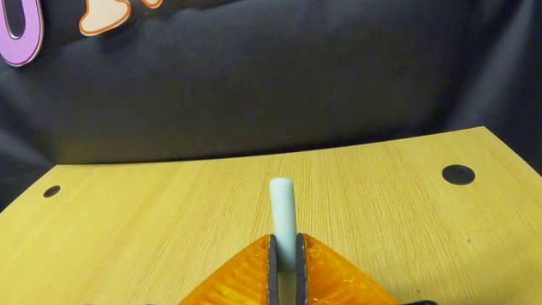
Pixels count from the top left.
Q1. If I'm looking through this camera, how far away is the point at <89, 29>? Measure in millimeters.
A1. 380

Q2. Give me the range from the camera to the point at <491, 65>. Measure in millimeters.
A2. 393

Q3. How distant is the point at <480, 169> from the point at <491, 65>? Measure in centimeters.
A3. 26.6

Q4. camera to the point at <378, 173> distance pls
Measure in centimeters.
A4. 38.9

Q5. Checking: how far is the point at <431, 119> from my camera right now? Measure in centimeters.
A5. 45.4

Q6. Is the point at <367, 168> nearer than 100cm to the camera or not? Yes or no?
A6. yes

